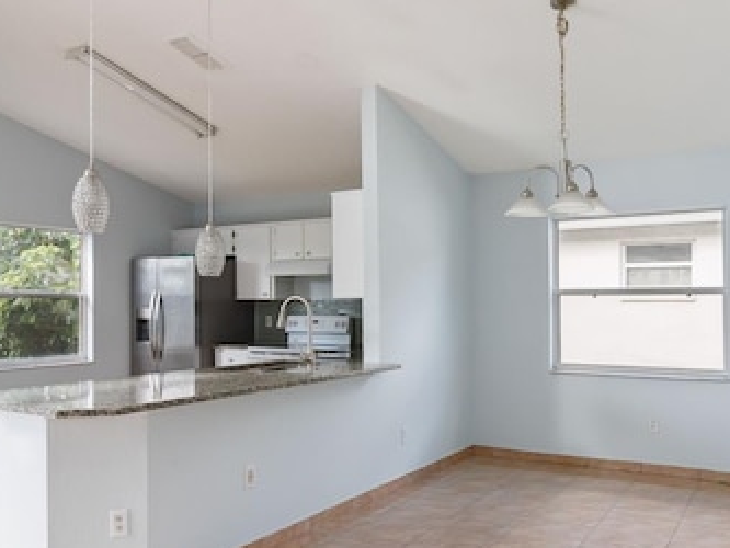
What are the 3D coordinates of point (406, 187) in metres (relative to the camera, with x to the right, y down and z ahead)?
(0.31, -0.61, 4.99)

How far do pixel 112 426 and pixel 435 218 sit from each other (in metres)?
3.15

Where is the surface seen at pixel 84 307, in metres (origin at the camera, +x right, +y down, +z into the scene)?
(-2.66, 0.35, 6.68)

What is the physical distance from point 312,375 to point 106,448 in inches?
45.0

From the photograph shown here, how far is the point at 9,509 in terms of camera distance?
2994 millimetres

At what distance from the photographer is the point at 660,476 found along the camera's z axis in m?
4.99

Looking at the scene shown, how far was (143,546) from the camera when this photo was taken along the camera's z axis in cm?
291

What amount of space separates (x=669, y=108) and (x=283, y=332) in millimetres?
3996

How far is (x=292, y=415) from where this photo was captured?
12.4 ft

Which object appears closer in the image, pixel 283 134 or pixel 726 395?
pixel 726 395

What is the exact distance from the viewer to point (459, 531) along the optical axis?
152 inches

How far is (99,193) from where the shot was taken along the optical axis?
9.58ft

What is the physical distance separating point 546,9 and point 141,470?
2.95m

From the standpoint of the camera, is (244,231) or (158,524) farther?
(244,231)

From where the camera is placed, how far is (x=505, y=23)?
3.70 m

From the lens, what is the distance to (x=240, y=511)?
11.1 feet

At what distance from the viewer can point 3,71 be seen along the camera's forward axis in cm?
525

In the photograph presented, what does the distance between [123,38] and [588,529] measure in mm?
4126

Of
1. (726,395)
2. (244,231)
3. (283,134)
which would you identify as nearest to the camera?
(726,395)

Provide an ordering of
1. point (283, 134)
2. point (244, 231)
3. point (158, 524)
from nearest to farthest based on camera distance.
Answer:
point (158, 524) → point (283, 134) → point (244, 231)

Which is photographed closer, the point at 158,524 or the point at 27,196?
the point at 158,524

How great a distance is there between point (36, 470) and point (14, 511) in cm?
28

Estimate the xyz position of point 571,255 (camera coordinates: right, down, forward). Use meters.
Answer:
(1.73, -0.14, 5.63)
